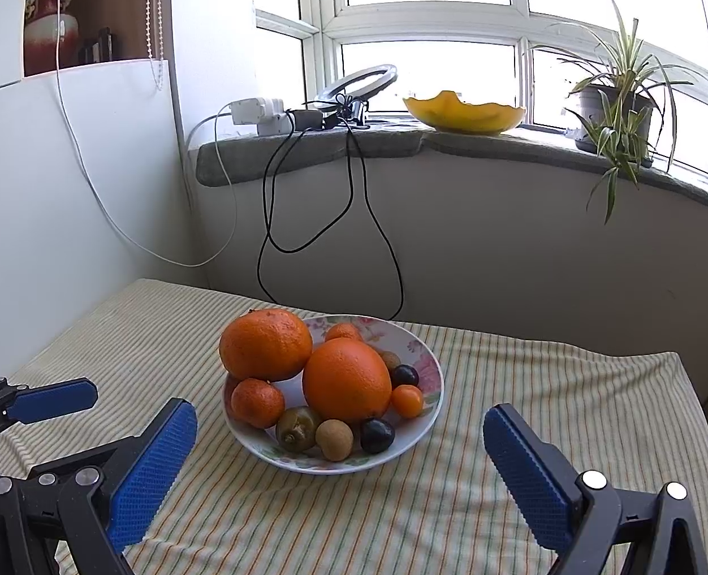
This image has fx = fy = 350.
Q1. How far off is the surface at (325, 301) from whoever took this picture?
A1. 638 millimetres

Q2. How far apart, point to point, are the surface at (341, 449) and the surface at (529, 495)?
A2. 153 millimetres

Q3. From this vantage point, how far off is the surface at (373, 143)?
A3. 480 millimetres

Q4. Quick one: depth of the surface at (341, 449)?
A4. 205 millimetres

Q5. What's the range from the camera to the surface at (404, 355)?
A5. 303 millimetres

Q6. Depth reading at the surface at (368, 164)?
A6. 495 millimetres

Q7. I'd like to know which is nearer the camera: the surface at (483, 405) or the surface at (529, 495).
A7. The surface at (529, 495)

